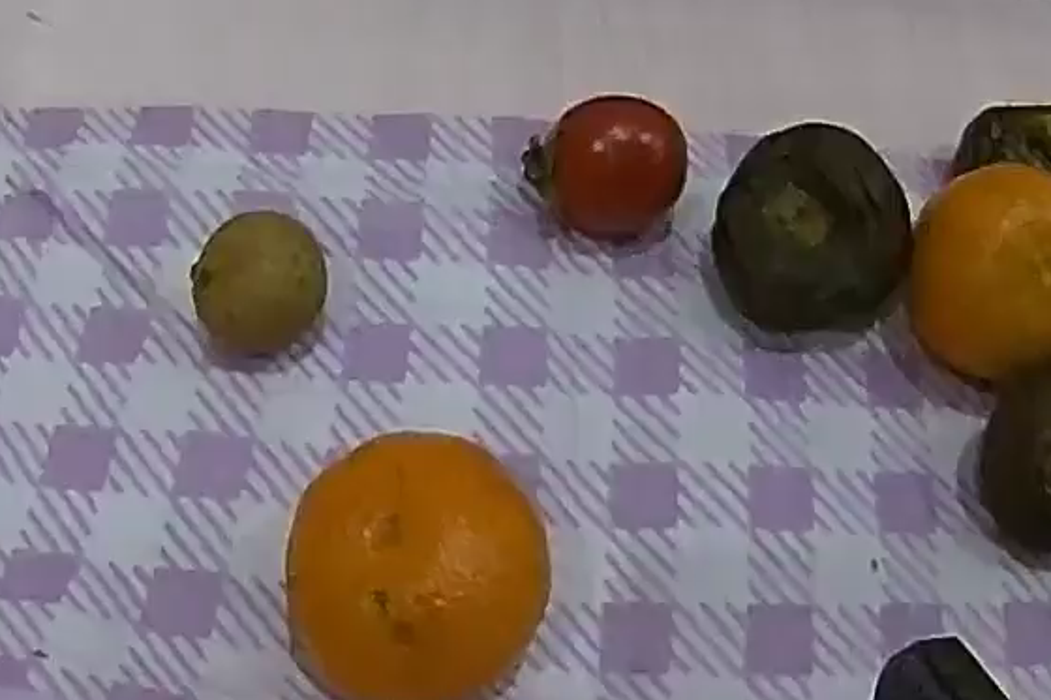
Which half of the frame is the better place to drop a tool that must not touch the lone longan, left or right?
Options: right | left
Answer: right
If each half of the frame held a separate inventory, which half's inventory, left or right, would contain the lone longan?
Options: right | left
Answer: left
